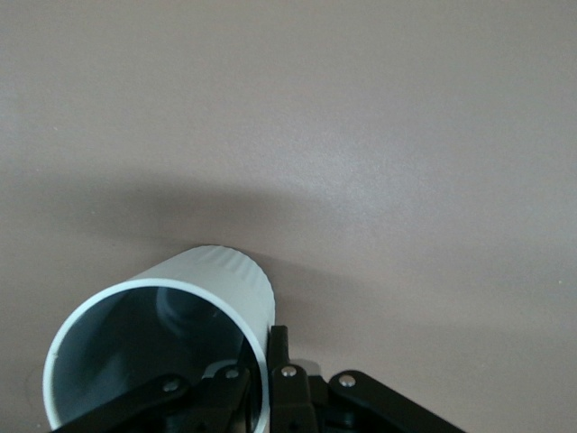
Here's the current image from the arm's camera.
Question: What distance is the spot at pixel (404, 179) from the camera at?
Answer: 207 mm.

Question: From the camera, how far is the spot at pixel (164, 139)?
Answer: 199 mm.

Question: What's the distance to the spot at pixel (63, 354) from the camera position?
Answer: 132 mm.

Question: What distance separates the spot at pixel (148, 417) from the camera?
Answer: 98 mm.

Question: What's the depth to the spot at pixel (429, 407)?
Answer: 221 mm.

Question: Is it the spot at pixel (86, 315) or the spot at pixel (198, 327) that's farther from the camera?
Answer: The spot at pixel (198, 327).

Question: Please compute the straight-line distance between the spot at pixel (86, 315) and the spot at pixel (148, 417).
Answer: 55 mm.

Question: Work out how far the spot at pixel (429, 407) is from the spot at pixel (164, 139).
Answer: 232 mm.

